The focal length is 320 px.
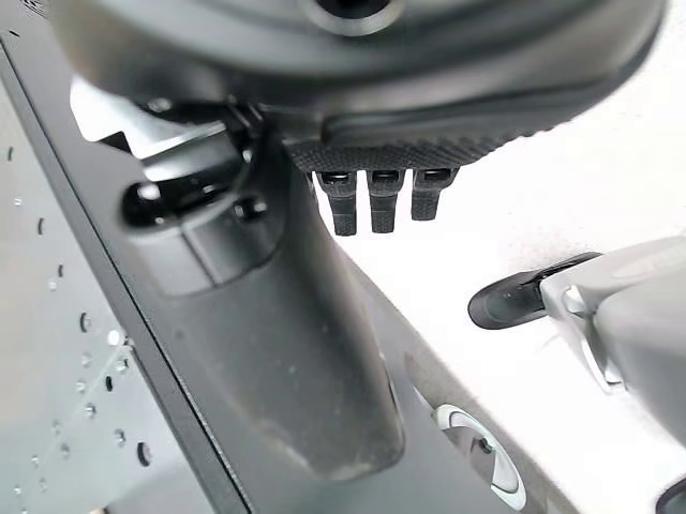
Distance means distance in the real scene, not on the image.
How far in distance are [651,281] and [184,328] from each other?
0.275 m

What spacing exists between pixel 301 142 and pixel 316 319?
0.035 m

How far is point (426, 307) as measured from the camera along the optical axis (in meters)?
0.547

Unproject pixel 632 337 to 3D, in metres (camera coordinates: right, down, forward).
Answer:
(0.175, 0.040, 0.189)

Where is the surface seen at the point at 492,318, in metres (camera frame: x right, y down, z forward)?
(0.232, 0.073, 0.485)

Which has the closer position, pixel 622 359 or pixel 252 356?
pixel 252 356

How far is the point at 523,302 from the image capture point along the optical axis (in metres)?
0.450

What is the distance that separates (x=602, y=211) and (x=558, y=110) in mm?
529

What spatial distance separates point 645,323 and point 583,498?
44.2 centimetres

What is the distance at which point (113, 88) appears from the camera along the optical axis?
1.97 inches

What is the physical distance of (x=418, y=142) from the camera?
2.50 inches

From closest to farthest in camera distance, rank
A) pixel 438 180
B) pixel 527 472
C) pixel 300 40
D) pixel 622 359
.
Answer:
pixel 300 40
pixel 438 180
pixel 622 359
pixel 527 472

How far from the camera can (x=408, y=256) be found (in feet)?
1.831

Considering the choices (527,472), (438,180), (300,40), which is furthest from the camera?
(527,472)

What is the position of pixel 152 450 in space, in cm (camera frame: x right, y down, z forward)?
(-9.0, 8.7, 15.6)

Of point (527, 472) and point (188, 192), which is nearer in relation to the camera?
point (188, 192)

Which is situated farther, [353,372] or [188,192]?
[353,372]

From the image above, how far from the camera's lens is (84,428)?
173 millimetres

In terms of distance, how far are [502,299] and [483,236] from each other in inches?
4.22

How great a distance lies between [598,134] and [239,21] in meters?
0.589

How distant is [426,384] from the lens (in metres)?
0.488

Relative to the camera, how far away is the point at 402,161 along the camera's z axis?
78 mm

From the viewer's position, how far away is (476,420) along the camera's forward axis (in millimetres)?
503
